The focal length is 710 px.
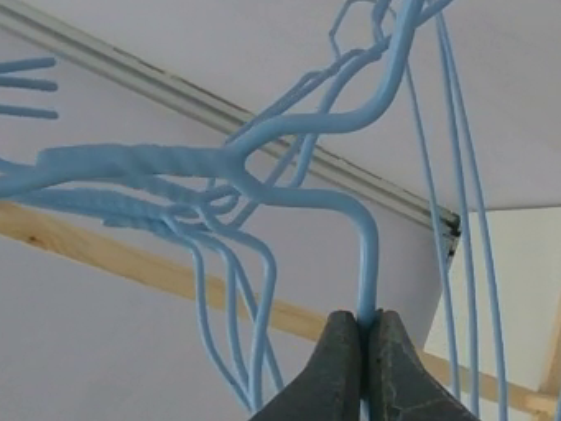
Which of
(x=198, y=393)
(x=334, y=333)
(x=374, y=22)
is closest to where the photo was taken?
(x=334, y=333)

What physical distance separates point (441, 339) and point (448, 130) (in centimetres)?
32.2

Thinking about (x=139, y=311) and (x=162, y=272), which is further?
(x=139, y=311)

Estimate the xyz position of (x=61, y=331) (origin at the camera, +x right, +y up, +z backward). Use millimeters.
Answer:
(-255, -144, -875)

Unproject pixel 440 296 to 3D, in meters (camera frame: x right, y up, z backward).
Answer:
(0.238, -0.128, -1.028)

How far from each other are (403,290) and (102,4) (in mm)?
560

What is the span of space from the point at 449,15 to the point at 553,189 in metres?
0.327

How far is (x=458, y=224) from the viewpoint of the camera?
1.034 meters

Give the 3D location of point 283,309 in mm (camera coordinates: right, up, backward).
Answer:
(4, -82, -586)

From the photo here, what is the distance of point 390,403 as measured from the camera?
0.092 metres

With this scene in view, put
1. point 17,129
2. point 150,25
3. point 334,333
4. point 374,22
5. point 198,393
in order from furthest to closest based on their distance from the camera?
point 198,393 → point 17,129 → point 150,25 → point 374,22 → point 334,333

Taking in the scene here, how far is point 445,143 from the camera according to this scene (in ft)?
2.527

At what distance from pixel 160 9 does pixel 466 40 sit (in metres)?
0.321

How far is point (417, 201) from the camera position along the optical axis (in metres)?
1.018

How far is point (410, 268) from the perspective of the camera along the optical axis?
104.1 centimetres

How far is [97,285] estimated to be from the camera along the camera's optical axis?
891mm

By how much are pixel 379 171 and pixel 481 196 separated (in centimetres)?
15.9

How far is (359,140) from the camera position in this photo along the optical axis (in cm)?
88.4

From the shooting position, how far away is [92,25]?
0.848 meters

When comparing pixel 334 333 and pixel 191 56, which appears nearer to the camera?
pixel 334 333

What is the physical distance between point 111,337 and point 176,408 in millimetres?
124

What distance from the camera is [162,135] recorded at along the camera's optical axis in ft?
3.027
